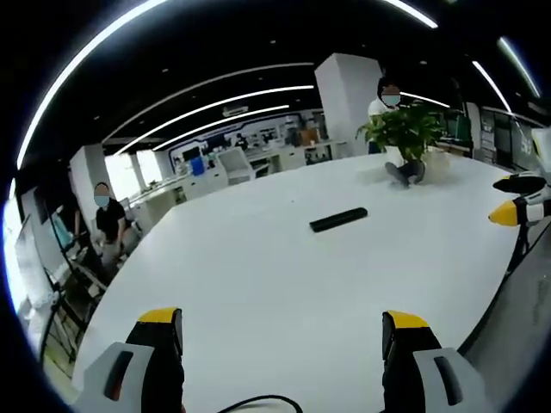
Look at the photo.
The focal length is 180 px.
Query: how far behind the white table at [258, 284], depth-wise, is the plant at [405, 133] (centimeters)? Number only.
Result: 21.9
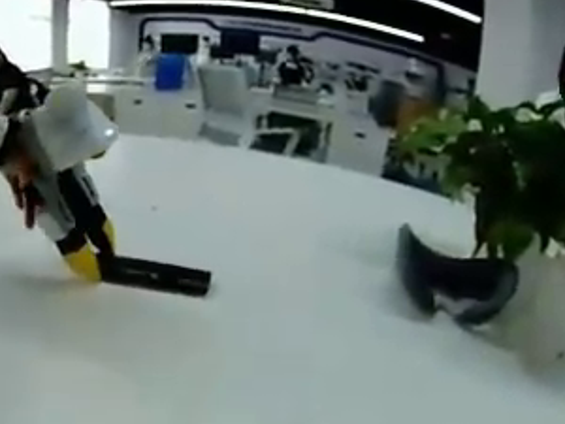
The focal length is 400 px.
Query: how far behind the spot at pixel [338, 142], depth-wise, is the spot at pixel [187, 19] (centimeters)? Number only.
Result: 238.7
